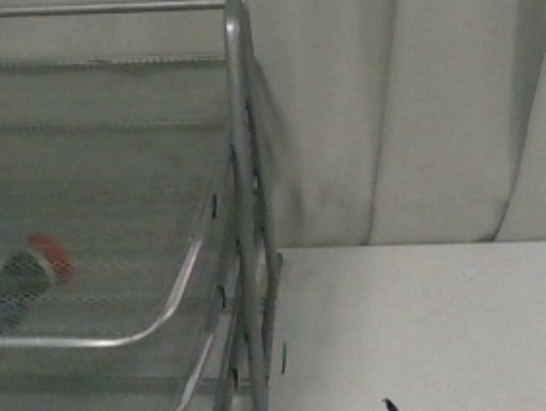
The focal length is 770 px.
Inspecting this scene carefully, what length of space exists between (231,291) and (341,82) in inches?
8.50

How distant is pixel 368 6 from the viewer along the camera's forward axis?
0.578 metres

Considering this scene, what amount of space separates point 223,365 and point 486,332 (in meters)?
0.220

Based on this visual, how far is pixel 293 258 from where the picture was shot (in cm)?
67.0

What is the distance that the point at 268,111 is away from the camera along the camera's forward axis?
619mm

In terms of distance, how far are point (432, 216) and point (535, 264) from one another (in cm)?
9.6

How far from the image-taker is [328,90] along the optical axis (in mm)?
609

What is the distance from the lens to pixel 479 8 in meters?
0.571

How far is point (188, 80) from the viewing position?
0.599 meters

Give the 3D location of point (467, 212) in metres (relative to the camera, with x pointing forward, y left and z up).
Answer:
(0.664, -0.167, -0.006)

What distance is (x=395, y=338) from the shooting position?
57.3 centimetres

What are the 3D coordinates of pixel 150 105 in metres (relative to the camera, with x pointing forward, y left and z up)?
(0.610, 0.096, 0.077)

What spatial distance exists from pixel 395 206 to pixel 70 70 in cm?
28.6

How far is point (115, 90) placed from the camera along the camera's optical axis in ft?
1.985

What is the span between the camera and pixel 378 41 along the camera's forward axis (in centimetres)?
59.2

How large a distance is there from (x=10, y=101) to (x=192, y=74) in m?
0.148

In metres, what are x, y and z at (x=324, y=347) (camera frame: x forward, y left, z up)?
(0.566, -0.038, -0.106)

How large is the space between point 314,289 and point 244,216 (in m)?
0.197
